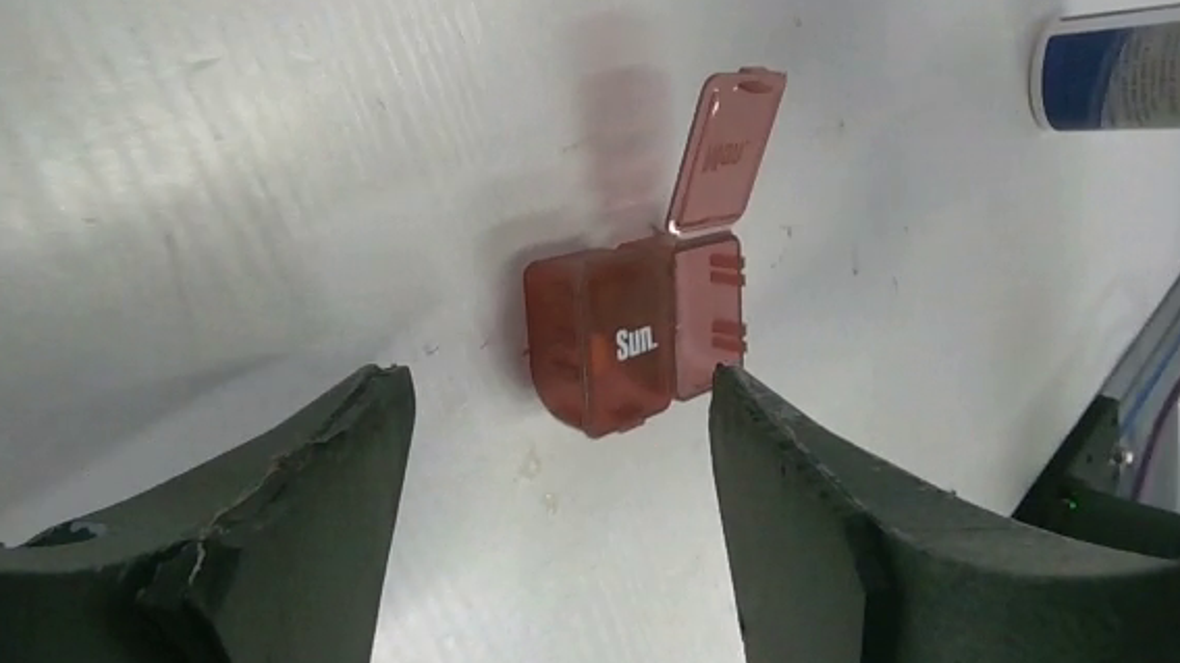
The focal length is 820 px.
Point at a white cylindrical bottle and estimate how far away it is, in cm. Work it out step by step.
Position in the image: (1129, 67)
Endpoints: (1123, 11), (1126, 127)
Size in pixels = √((1126 - 1123)² + (127 - 11)²) = 116 px
Actual size ≈ 4.8 cm
Depth = focal length × actual size / size in pixels = 820 × 4.8 / 116 = 33.9 cm
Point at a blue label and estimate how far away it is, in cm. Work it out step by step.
Position in the image: (1079, 63)
Endpoints: (1062, 130), (1090, 32)
Size in pixels = √((1090 - 1062)² + (130 - 32)²) = 102 px
Actual size ≈ 4.2 cm
Depth = focal length × actual size / size in pixels = 820 × 4.2 / 102 = 33.8 cm
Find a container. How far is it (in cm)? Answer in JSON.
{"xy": [634, 323], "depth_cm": 18.2}
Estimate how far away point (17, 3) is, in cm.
12.2
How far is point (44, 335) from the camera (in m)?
0.129
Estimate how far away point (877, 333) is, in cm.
29.7
